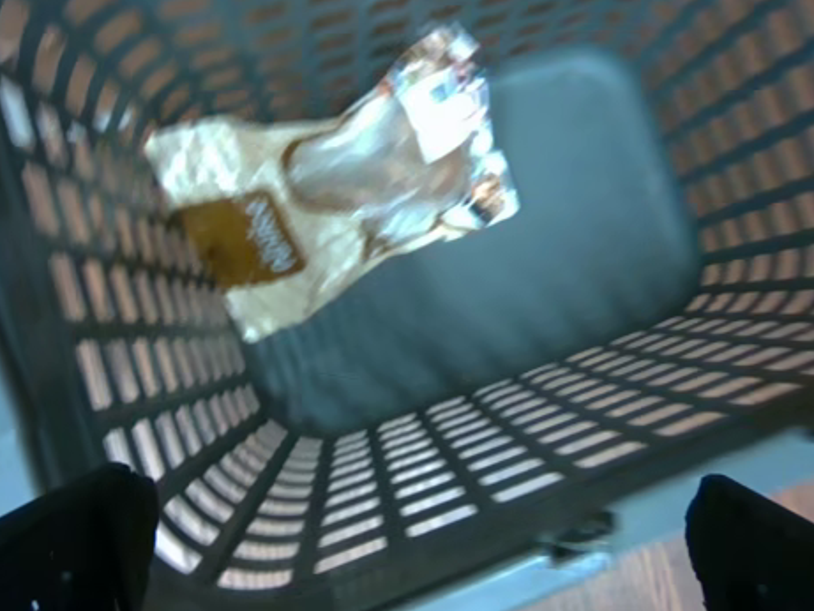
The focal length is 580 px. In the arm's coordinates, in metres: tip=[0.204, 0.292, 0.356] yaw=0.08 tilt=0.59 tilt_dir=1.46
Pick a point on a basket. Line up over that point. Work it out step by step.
Basket: at (401, 445)
Where the gripper would land: (358, 394)
Error right in the image: about 0.025 m
Error up in the image: about -0.026 m
Image right, in the arm's axes = (cos(yaw), sin(yaw)) = (cos(0.08), sin(0.08)) = (0.997, 0.080)
Image up, in the arm's axes = (-sin(yaw), cos(yaw)) = (-0.080, 0.997)
Move = error right * image right + error up * image up = 0.025 * (0.997, 0.080) + (-0.026) * (-0.080, 0.997) = (0.027, -0.024) m
Target = tip + move = (0.204, 0.292) + (0.027, -0.024) = (0.231, 0.268) m
Length of the move = sqrt(0.027^2 + (-0.024)^2) = 0.036 m
Lined up already (within 0.02 m)? 0.036 >= 0.02, so no
